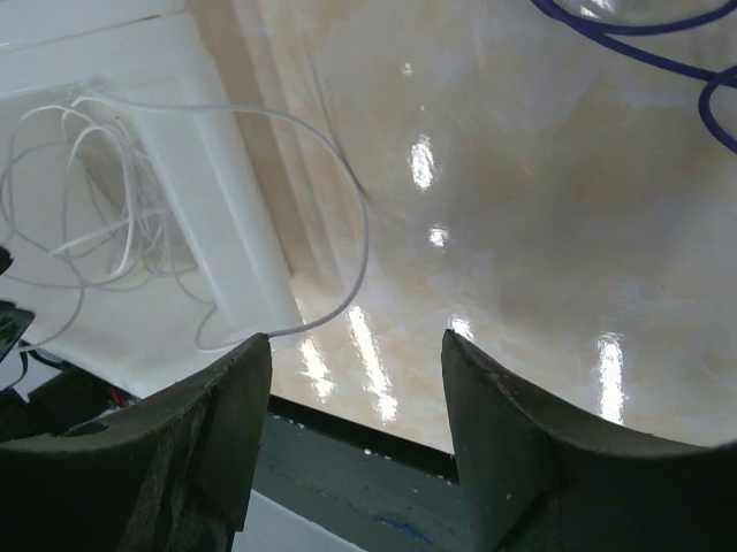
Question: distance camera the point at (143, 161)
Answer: 22.6 cm

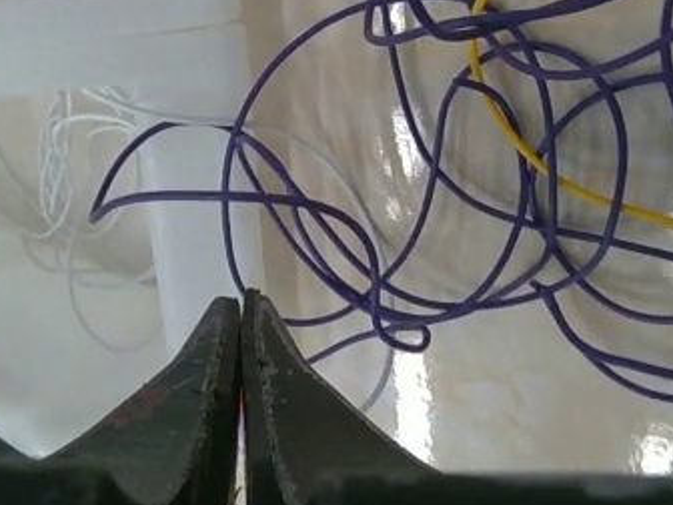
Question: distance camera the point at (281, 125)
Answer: 22.2 cm

